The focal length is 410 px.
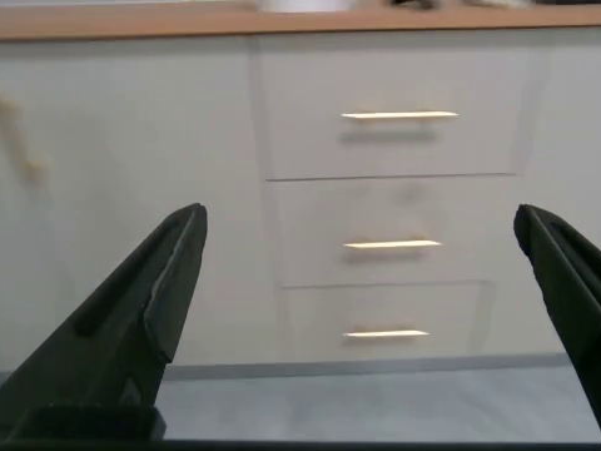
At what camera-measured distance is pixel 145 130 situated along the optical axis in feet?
2.082

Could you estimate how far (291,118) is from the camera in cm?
62.2

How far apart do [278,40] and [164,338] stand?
54.2 cm

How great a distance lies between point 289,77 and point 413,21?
0.604ft

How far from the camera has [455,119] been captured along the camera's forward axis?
2.020ft

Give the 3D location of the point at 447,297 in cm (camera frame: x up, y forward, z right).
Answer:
(-15.0, 82.8, 30.6)

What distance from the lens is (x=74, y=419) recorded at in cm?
6.4

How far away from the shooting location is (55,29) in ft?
1.836

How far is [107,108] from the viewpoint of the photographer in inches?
24.35

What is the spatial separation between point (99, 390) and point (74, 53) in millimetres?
630

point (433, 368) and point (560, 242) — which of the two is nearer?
point (560, 242)

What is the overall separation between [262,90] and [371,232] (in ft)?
1.018

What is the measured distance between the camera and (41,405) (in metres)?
0.067

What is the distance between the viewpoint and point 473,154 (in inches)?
25.47

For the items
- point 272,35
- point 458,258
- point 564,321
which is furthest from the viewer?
point 458,258

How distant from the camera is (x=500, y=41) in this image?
0.551 metres

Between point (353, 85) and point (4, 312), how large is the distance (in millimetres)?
816

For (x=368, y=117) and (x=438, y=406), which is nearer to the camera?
(x=368, y=117)

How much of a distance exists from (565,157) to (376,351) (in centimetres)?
55.9

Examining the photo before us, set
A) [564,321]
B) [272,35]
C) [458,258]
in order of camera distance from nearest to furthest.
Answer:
1. [564,321]
2. [272,35]
3. [458,258]

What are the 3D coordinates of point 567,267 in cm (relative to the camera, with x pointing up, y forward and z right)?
(-1.0, 9.2, 6.4)

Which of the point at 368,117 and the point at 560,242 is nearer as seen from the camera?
the point at 560,242

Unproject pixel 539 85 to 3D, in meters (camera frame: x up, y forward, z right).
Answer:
(0.210, 0.584, 0.358)
